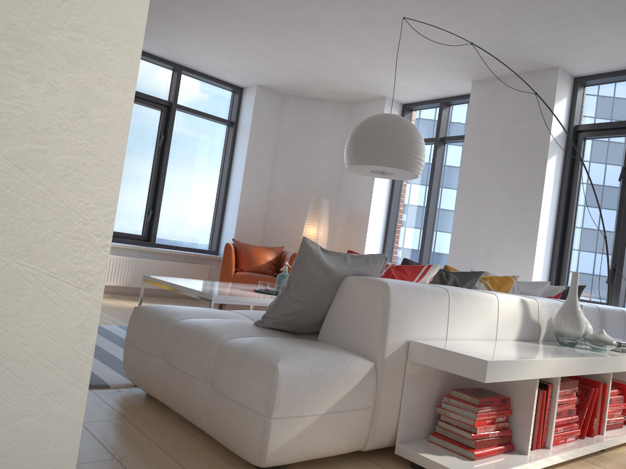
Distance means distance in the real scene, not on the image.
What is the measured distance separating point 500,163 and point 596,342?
3.24 meters

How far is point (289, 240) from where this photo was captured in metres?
7.61

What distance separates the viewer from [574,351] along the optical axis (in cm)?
267

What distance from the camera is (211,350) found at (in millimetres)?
2117

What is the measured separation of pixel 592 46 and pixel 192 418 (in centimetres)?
470

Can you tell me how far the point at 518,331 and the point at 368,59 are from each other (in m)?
3.99

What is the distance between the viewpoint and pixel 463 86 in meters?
6.35

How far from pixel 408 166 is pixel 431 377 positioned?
5.99 feet

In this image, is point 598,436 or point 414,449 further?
point 598,436

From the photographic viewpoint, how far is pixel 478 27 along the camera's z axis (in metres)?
4.82

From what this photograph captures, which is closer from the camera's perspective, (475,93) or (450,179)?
(475,93)

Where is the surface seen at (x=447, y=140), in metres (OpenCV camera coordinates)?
(1.69, -1.18, 6.80)

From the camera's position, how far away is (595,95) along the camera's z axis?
18.2 ft

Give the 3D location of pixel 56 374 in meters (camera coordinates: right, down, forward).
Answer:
(-0.14, 0.08, 0.31)

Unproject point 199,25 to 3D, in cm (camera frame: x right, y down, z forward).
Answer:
(-118, -219, 566)

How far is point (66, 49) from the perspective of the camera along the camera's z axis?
0.30 m

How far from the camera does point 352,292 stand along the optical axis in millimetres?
2284

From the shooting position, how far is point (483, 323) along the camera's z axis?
2.57 meters

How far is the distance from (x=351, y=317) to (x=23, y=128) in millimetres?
2042

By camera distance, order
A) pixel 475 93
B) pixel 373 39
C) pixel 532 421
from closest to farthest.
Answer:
pixel 532 421 < pixel 373 39 < pixel 475 93

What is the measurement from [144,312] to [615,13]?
13.6ft

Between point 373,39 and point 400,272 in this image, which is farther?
point 373,39

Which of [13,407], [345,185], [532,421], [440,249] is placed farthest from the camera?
[345,185]
